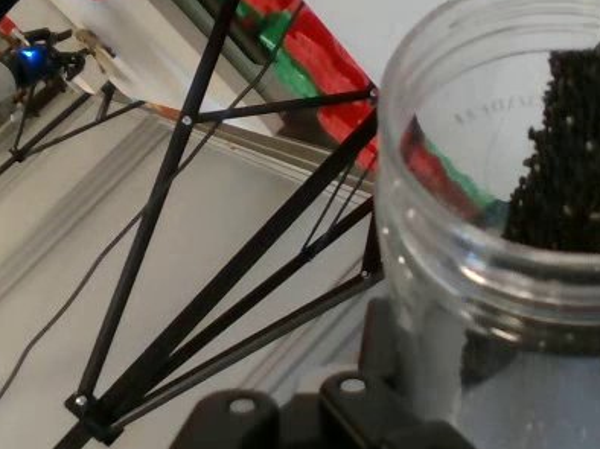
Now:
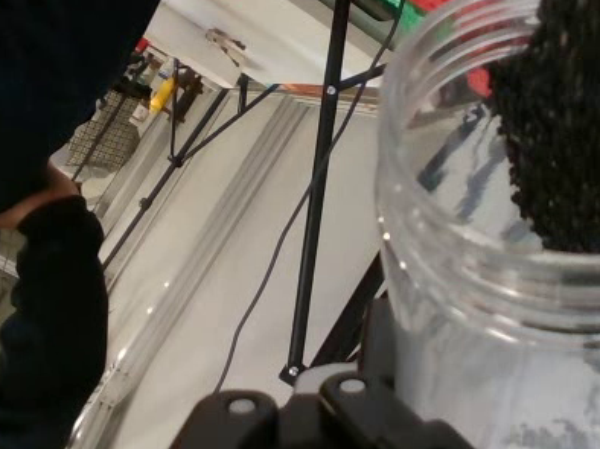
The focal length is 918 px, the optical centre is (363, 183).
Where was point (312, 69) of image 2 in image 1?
[181, 93]
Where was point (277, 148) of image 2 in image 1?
[129, 164]
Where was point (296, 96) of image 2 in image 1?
[160, 117]
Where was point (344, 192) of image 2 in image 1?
[187, 223]
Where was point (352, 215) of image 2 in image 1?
[189, 248]
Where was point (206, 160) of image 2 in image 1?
[52, 160]
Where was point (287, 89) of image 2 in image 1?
[152, 108]
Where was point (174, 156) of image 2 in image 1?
[17, 149]
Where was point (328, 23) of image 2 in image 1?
[200, 52]
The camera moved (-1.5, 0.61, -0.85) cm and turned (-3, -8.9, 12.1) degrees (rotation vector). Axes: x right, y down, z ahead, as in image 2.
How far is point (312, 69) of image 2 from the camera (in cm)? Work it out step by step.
Same point in image 1: (181, 93)
Lens distortion: small
Without the rotation = (181, 93) rotated by (3, 8.9, -12.1) degrees = (305, 72)
Parallax in x = 305 - 312 = -7 px, too small to triangulate
Depth by eye ~ 177.0 cm
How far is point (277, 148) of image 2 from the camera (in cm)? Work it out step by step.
Same point in image 1: (129, 164)
Lens distortion: small
Without the rotation = (129, 164) rotated by (3, 8.9, -12.1) degrees = (271, 151)
Parallax in x = 271 - 277 = -6 px, too small to triangulate
Depth by eye ~ 282.7 cm
